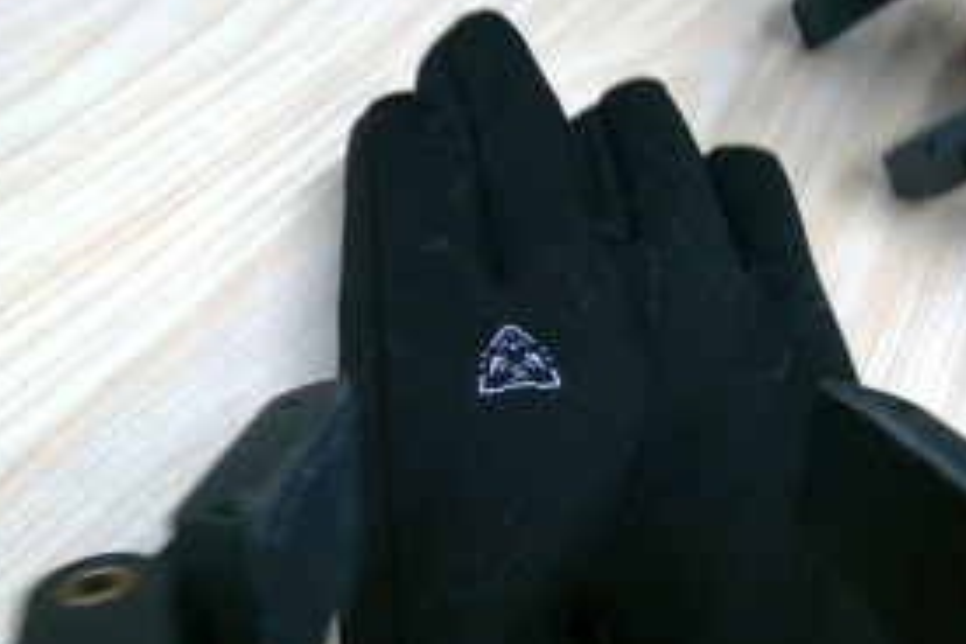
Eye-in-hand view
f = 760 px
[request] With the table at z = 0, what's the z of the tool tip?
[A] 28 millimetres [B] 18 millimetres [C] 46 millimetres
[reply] [C] 46 millimetres
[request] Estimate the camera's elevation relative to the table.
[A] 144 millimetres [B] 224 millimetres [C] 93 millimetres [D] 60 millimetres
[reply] [A] 144 millimetres
